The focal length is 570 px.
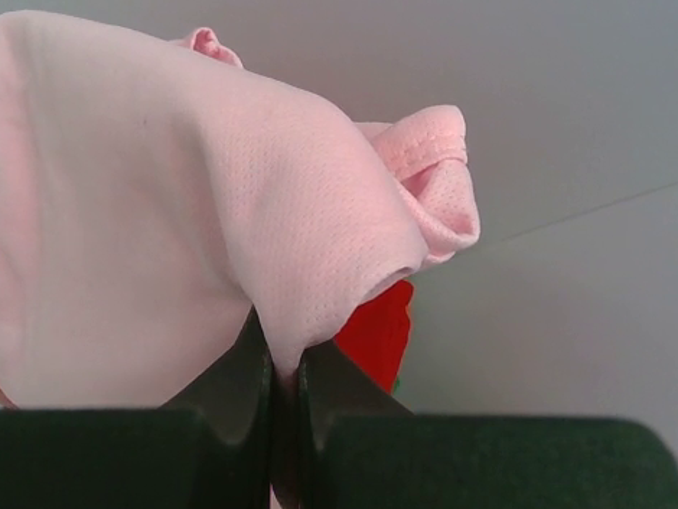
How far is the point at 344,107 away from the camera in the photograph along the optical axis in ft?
1.298

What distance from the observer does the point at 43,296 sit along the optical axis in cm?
18.5

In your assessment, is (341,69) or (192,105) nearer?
(192,105)

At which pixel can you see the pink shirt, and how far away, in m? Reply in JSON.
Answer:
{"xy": [149, 217], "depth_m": 0.150}

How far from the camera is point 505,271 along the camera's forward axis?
51.8 cm

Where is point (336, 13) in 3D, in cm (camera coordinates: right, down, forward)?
(-0.1, -13.8, 32.0)

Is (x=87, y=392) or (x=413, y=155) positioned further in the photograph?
(x=87, y=392)

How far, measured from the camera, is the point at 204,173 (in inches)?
5.14

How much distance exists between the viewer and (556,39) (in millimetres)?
311

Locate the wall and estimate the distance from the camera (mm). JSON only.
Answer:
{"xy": [408, 0], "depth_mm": 304}

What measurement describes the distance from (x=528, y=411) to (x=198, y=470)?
44.8 cm

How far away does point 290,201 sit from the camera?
113 mm

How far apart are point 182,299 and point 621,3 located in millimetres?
263

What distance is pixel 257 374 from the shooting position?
0.304 ft

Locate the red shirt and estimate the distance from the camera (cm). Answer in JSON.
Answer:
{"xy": [377, 332], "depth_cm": 41.3}

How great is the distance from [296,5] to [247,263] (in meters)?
0.250

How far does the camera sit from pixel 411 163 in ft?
0.405

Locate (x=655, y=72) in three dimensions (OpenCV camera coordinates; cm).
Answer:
(17.4, -10.0, 32.1)

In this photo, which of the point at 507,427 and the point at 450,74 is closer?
the point at 507,427
